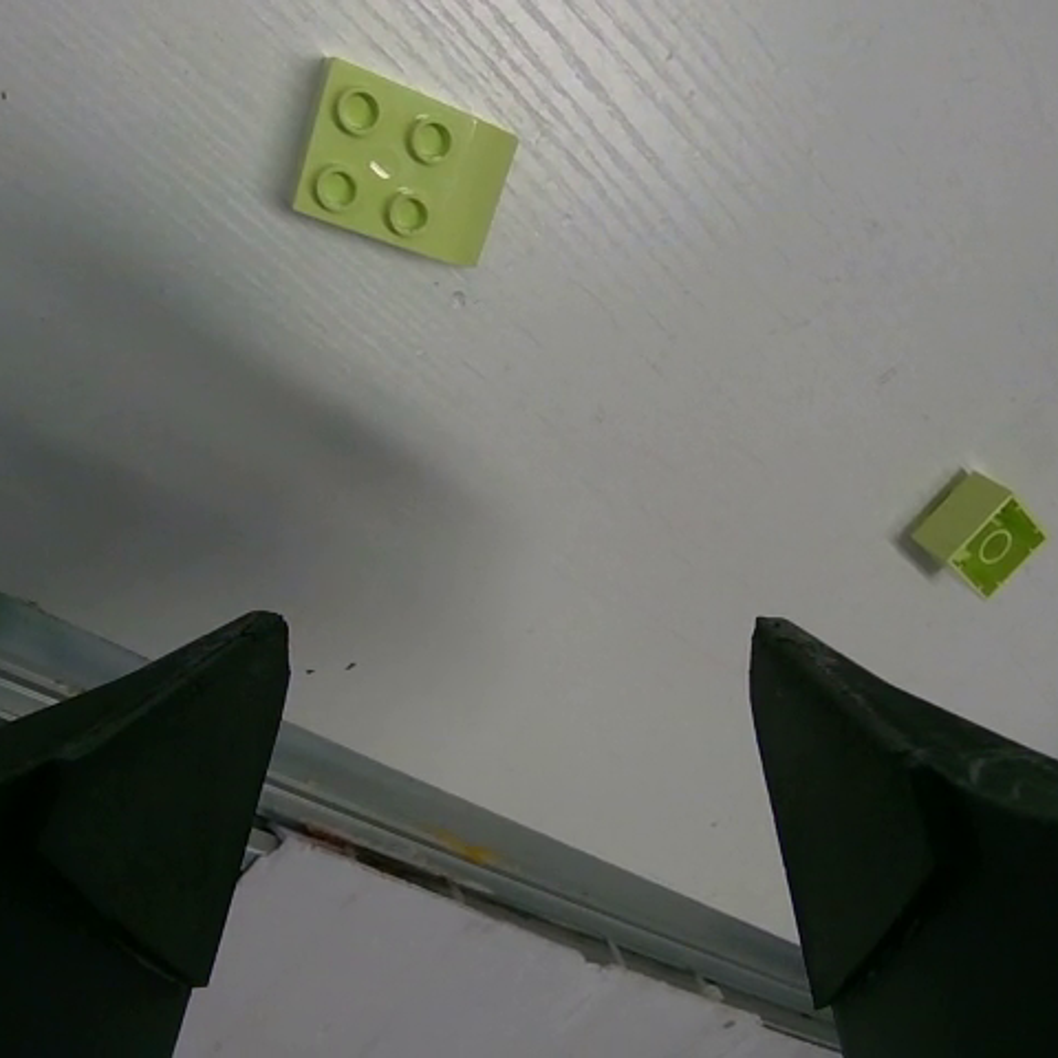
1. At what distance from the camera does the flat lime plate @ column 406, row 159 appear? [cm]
Roughly 18.5cm
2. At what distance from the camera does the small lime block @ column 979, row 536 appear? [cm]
Roughly 29.8cm
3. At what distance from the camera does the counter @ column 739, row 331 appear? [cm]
Roughly 25.2cm
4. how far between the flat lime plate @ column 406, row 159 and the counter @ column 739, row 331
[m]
Roughly 0.111m
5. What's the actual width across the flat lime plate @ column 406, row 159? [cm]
Roughly 3.1cm
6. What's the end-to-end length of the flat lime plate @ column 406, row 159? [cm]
Roughly 4.6cm
